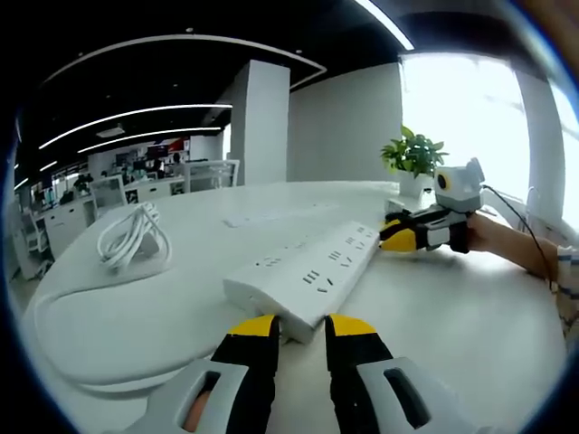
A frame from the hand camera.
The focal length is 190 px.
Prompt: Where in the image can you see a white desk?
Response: (452,316)

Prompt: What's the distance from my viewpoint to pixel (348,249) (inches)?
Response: 7.9 in.

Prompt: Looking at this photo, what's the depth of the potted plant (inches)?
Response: 29.7 in.

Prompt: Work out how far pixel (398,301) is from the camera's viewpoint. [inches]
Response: 6.2 in.

